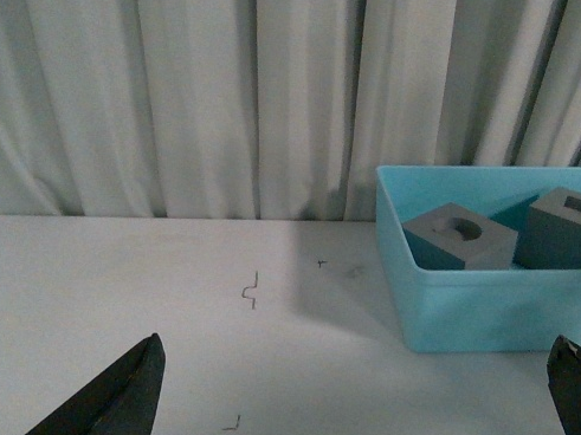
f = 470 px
d(the box located at <494, 299>, pixel <439, 32>) = 31 centimeters
d(pixel <503, 349>, pixel <121, 19>) = 54 centimeters
measured depth of the box located at <494, 299> = 41 centimeters
